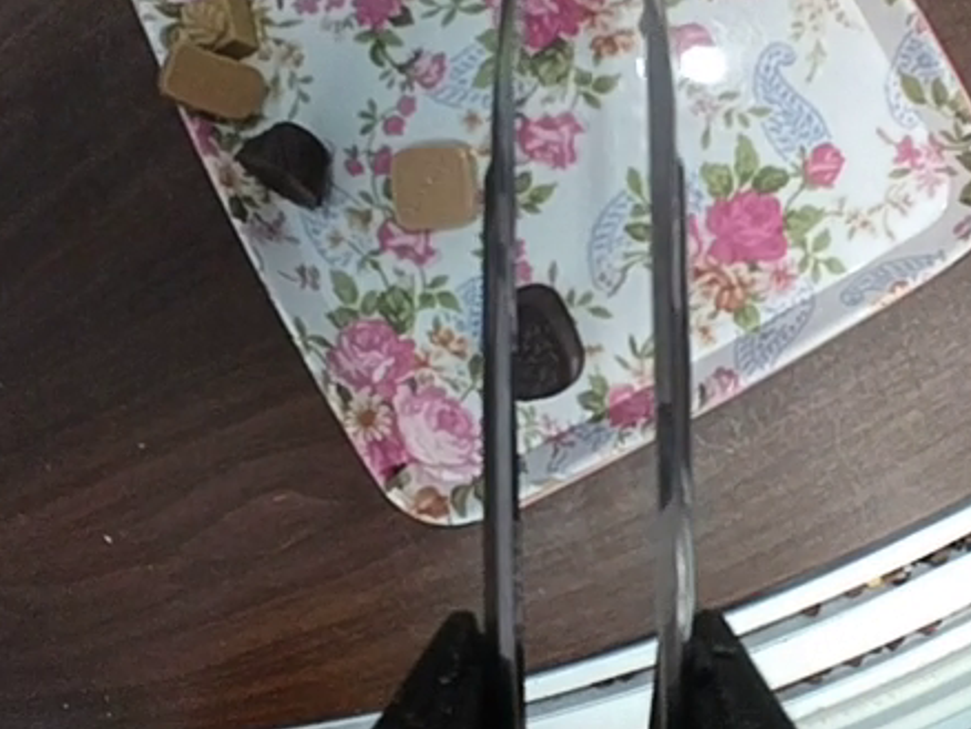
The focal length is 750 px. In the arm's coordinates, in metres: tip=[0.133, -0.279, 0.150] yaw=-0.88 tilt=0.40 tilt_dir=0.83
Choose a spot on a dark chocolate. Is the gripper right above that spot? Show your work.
Dark chocolate: at (548, 360)
Going straight down, the gripper lands at: (607, 422)
Offset right in the picture ≈ -0.017 m
Offset up in the picture ≈ 0.020 m
Picture right, in the arm's axes = (cos(yaw), sin(yaw)) = (cos(-0.88), sin(-0.88)) = (0.637, -0.771)
Picture up, in the arm's axes = (-sin(yaw), cos(yaw)) = (0.771, 0.637)
Move = offset right × picture right + offset up × picture up = -0.017 × (0.637, -0.771) + 0.020 × (0.771, 0.637) = (0.005, 0.026) m
New position = tip + move = (0.133, -0.279) + (0.005, 0.026) = (0.138, -0.253) m
Length of the move = √(0.005² + 0.026²) = 0.026 m
Lined up (within 0.02 m)? 0.026 ≥ 0.02, so no
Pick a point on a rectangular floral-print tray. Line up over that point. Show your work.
Rectangular floral-print tray: at (834, 149)
Going straight down, the gripper lands at: (607, 422)
Offset right in the picture ≈ 0.068 m
Offset up in the picture ≈ 0.082 m
Picture right, in the arm's axes = (cos(yaw), sin(yaw)) = (cos(-0.88), sin(-0.88)) = (0.637, -0.771)
Picture up, in the arm's axes = (-sin(yaw), cos(yaw)) = (0.771, 0.637)
Move = offset right × picture right + offset up × picture up = 0.068 × (0.637, -0.771) + 0.082 × (0.771, 0.637) = (0.107, 0.000) m
New position = tip + move = (0.133, -0.279) + (0.107, 0.000) = (0.240, -0.279) m
Length of the move = √(0.107² + 0.000²) = 0.107 m
Lined up to begin with (within 0.02 m)? 0.107 ≥ 0.02, so no
